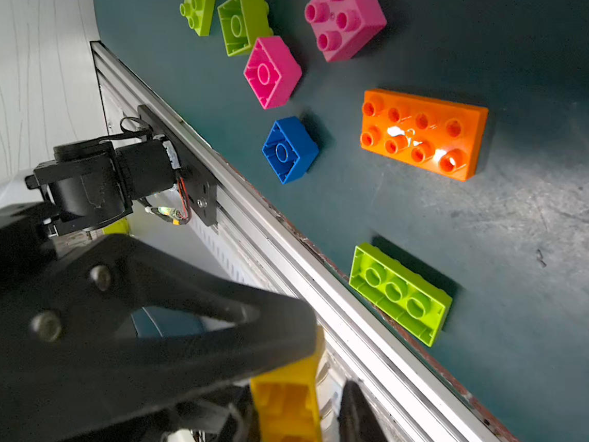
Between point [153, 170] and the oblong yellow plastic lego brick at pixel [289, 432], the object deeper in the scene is point [153, 170].
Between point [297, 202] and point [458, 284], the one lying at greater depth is point [297, 202].
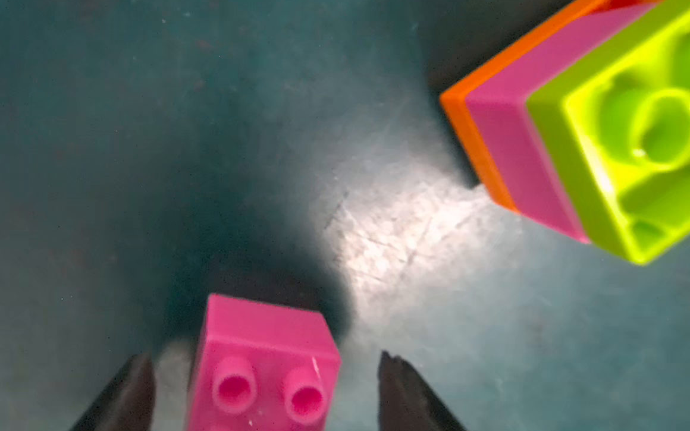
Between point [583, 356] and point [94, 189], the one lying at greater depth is point [583, 356].
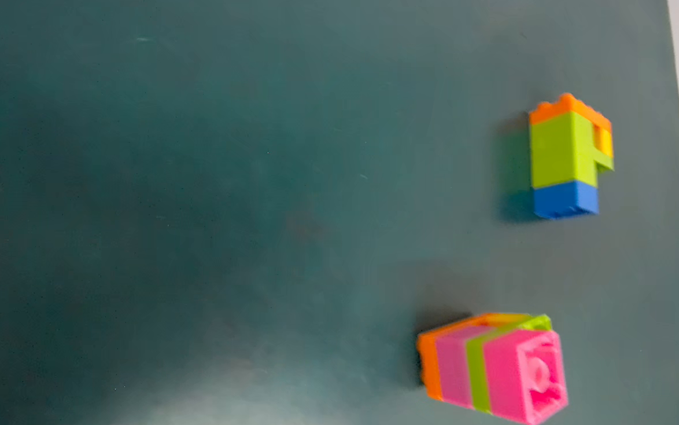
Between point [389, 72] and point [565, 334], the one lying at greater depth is point [565, 334].
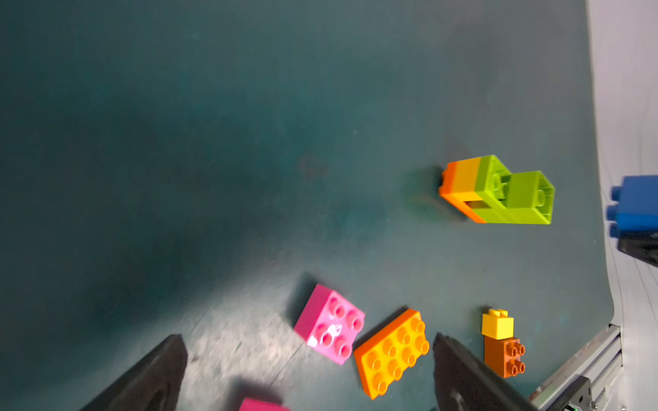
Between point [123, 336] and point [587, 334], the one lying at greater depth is point [587, 334].
